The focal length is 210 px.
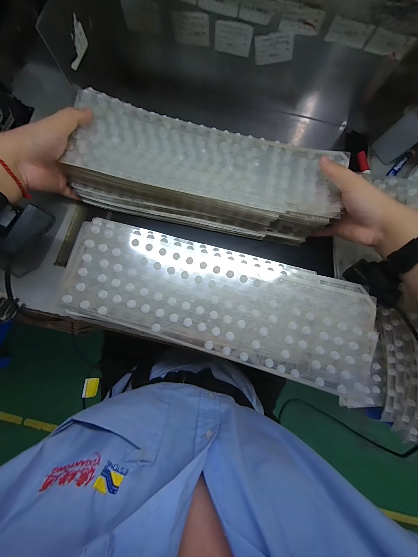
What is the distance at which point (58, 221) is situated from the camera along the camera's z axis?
36.3 cm

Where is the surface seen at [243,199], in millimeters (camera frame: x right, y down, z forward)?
(49, -114, 296)

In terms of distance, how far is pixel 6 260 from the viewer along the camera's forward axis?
263mm

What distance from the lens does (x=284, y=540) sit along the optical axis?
0.15 meters

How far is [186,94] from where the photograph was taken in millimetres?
462

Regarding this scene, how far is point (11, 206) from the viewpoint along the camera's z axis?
25.3cm

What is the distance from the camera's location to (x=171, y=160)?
305 mm

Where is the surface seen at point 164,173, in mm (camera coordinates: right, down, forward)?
(-65, -153, 300)

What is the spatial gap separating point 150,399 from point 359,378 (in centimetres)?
26.8

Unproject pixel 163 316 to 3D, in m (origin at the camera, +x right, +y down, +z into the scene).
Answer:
(-0.058, 0.049, 0.263)

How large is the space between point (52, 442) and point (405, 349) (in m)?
0.47

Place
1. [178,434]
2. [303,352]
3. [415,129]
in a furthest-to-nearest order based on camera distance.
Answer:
[415,129] → [303,352] → [178,434]

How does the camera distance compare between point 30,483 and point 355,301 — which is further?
point 355,301

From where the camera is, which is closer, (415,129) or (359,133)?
(415,129)

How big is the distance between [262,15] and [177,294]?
0.43 m

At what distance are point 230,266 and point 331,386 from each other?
20.3cm

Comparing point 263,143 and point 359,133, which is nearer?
point 263,143

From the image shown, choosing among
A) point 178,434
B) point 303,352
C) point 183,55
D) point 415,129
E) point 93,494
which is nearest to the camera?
point 93,494

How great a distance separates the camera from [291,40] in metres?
0.33

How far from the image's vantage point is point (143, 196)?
0.33 meters

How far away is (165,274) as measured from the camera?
0.27m

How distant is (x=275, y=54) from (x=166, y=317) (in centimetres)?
46.5

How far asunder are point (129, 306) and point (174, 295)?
0.191 feet
